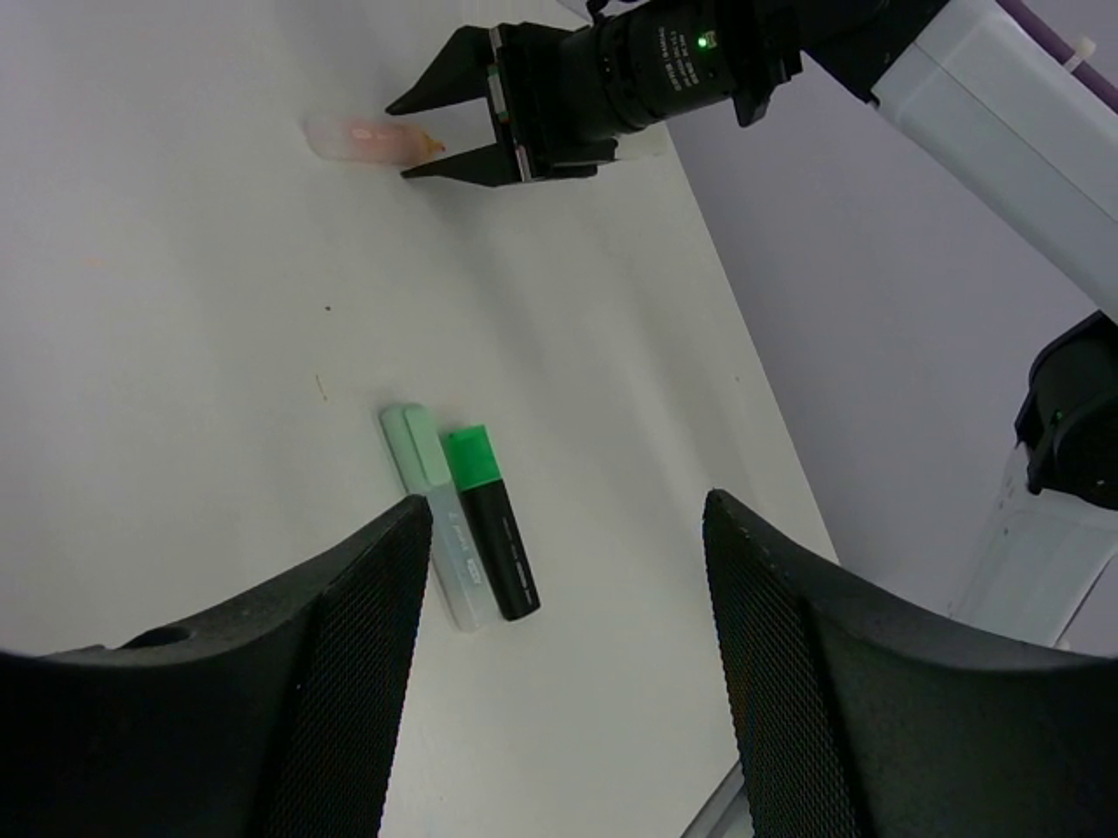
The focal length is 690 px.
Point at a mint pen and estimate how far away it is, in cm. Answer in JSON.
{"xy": [409, 423], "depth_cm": 34.3}
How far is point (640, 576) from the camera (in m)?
0.47
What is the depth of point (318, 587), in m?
0.09
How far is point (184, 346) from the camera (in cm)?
28.2
